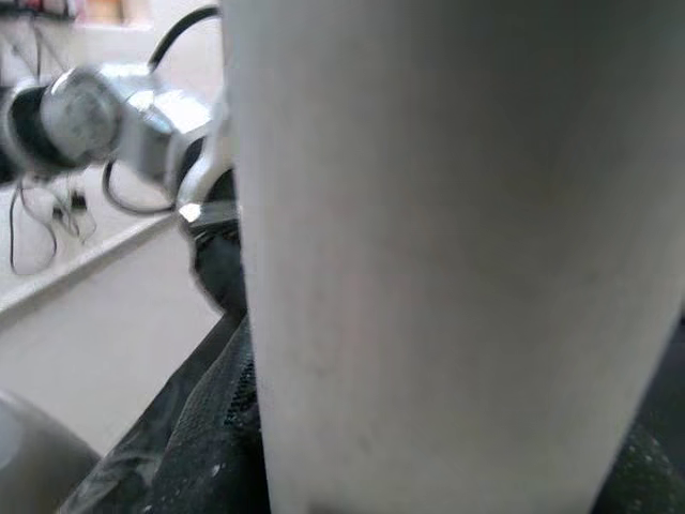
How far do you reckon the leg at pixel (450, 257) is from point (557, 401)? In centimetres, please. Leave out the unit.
2.4
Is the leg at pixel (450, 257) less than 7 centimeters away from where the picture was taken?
Yes
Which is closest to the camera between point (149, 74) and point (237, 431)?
point (237, 431)
